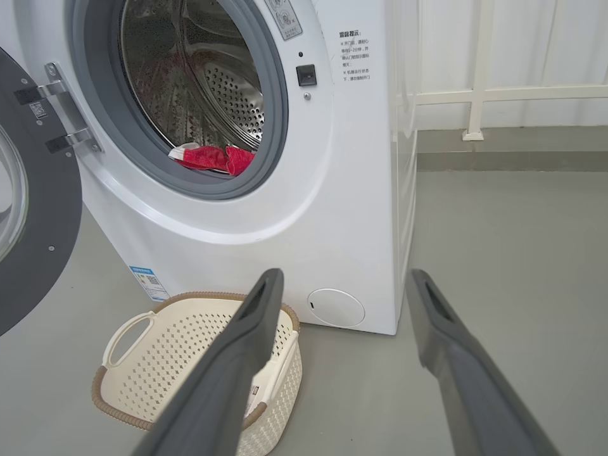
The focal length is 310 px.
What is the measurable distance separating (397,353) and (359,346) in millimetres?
75

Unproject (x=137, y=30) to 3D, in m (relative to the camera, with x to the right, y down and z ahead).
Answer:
(-0.300, -0.357, 0.610)

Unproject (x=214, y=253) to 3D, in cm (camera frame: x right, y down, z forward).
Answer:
(-16.9, 4.9, 60.7)

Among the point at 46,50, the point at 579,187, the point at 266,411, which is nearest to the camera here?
the point at 266,411

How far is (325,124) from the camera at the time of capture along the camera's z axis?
407 millimetres

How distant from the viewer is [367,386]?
20.77 inches

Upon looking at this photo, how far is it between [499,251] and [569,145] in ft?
1.964

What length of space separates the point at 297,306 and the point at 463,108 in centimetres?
108.2

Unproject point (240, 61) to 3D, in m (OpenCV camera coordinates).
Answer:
(-0.147, -0.388, 0.773)

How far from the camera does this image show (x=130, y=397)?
20.65 inches

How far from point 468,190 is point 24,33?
1.110 meters

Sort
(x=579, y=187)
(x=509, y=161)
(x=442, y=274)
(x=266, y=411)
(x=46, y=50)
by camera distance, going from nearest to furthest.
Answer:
(x=266, y=411)
(x=46, y=50)
(x=442, y=274)
(x=579, y=187)
(x=509, y=161)

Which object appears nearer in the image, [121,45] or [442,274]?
[121,45]

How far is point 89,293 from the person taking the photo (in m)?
0.954

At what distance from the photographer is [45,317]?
0.899 meters

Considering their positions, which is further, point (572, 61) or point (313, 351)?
point (572, 61)

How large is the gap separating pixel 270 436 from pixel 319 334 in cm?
24.0

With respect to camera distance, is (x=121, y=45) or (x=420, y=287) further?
(x=121, y=45)

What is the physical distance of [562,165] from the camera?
0.991 metres

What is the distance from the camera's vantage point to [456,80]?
3.814 ft

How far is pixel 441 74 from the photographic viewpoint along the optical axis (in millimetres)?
1173

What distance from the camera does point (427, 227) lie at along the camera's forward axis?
89.1 centimetres

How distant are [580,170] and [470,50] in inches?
22.44
